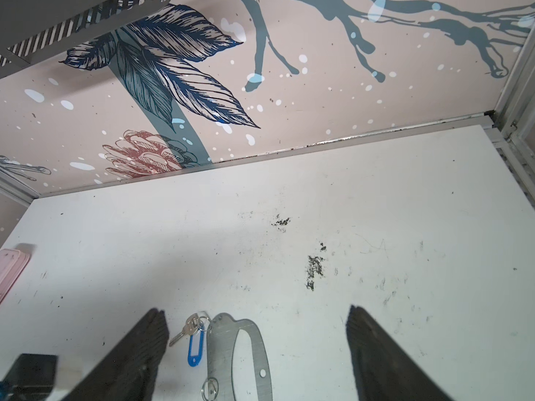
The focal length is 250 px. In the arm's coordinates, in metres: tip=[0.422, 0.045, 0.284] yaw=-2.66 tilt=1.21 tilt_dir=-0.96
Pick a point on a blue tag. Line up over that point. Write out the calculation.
Blue tag: pixel (192, 359)
Spot straight below the gripper: (331, 382)
Offset right in the image ≈ -0.187 m
Offset up in the image ≈ 0.027 m
Image right, in the arm's axes = (cos(yaw), sin(yaw)) = (cos(-2.66), sin(-2.66)) = (-0.886, -0.463)
Image up, in the arm's axes = (-sin(yaw), cos(yaw)) = (0.463, -0.886)
Move = offset right × image right + offset up × image up = -0.187 × (-0.886, -0.463) + 0.027 × (0.463, -0.886) = (0.178, 0.063) m
New position = tip + move = (0.422, 0.045) + (0.178, 0.063) = (0.600, 0.108) m
Length of the move = √(0.178² + 0.063²) = 0.189 m
Already lined up (within 0.02 m)? 0.189 ≥ 0.02, so no
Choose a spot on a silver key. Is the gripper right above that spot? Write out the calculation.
Silver key: pixel (190, 329)
Spot straight below the gripper: (331, 382)
Offset right in the image ≈ -0.196 m
Offset up in the image ≈ 0.063 m
Image right, in the arm's axes = (cos(yaw), sin(yaw)) = (cos(-2.66), sin(-2.66)) = (-0.886, -0.463)
Image up, in the arm's axes = (-sin(yaw), cos(yaw)) = (0.463, -0.886)
Move = offset right × image right + offset up × image up = -0.196 × (-0.886, -0.463) + 0.063 × (0.463, -0.886) = (0.203, 0.035) m
New position = tip + move = (0.422, 0.045) + (0.203, 0.035) = (0.625, 0.080) m
Length of the move = √(0.203² + 0.035²) = 0.206 m
Lined up (within 0.02 m)? 0.206 ≥ 0.02, so no
